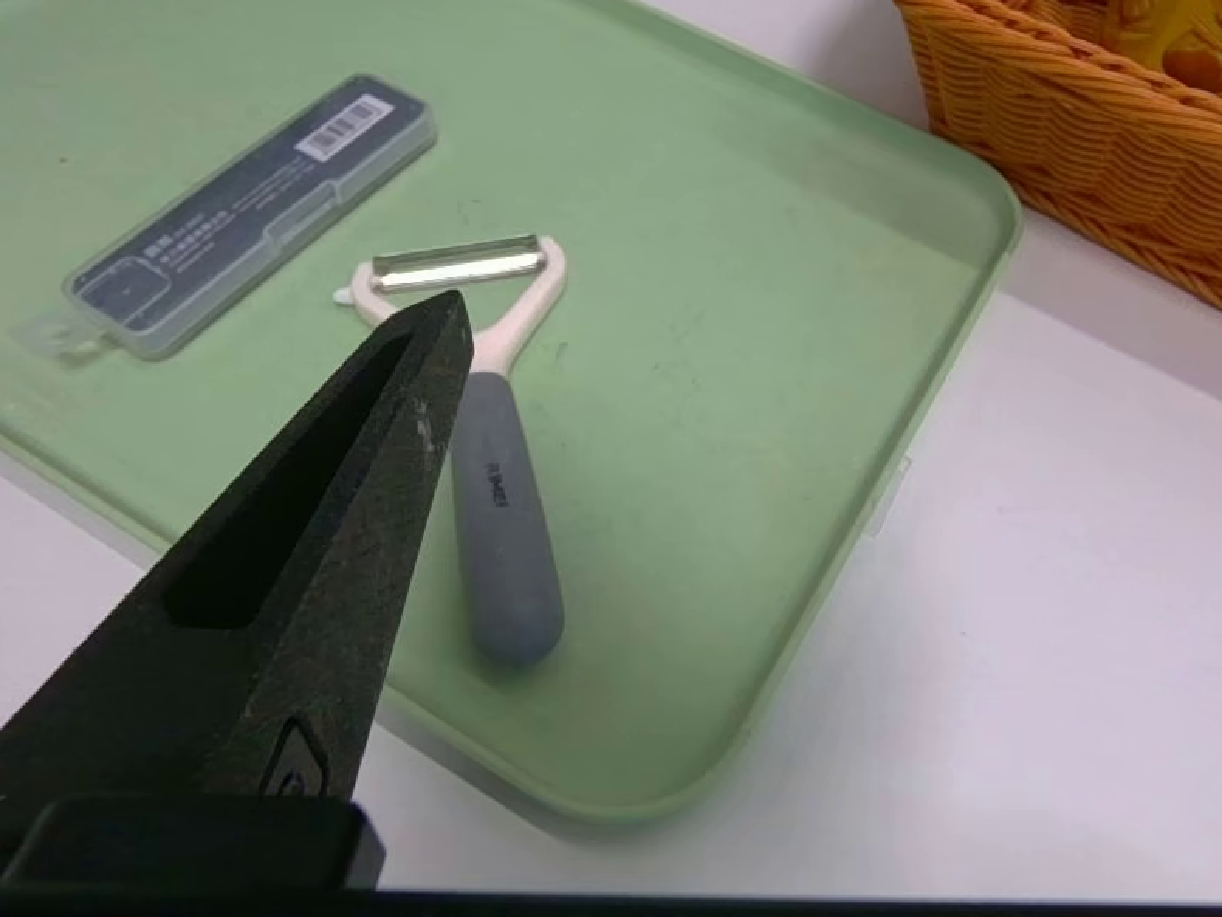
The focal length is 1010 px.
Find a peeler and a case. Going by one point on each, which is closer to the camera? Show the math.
Peeler: at (499, 484), depth ~ 25.8 cm
Case: at (260, 212), depth ~ 31.0 cm
Depths: 25.8 < 31.0
Closer: peeler
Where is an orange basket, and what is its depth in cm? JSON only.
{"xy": [1159, 174], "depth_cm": 32.5}
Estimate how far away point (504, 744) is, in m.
0.242
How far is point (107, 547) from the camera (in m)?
0.260
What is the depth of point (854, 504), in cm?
29.3
